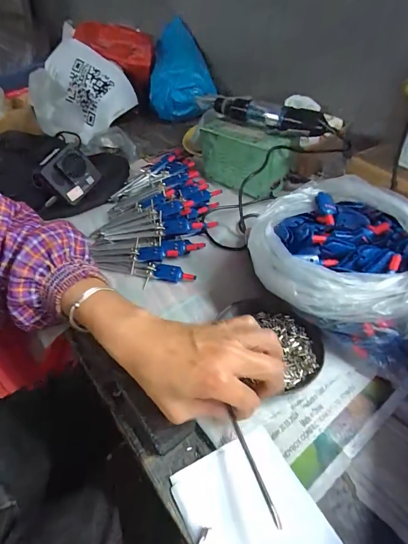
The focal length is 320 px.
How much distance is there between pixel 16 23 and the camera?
3.571ft

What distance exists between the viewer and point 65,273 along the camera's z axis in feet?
0.98

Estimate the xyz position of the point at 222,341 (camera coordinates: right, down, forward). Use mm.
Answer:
(15, 57, 264)

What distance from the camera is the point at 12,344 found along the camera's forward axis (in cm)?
73.1

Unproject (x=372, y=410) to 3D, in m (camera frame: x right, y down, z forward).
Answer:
(0.163, 0.134, 0.310)

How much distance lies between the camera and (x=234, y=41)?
2.194ft

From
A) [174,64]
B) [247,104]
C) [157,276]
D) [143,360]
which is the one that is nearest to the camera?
[143,360]

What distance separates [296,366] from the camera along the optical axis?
1.080 feet

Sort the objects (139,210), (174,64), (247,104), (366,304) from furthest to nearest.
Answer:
(174,64) > (247,104) > (139,210) > (366,304)

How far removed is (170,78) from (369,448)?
868 mm

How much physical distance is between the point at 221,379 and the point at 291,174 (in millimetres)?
452

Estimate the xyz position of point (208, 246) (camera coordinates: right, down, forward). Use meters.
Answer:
(0.007, -0.039, 0.489)

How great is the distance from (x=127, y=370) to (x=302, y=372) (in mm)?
174

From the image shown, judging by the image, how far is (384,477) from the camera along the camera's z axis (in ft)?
0.89

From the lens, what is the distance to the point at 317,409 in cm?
31.1

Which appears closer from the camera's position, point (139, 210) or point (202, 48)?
point (139, 210)

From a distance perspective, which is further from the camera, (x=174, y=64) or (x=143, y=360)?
(x=174, y=64)

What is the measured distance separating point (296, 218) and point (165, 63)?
2.183ft

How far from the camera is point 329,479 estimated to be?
0.885ft

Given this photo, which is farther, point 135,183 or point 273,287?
point 135,183

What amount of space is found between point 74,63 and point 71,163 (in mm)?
433

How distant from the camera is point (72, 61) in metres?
0.78

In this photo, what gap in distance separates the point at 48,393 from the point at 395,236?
481 mm
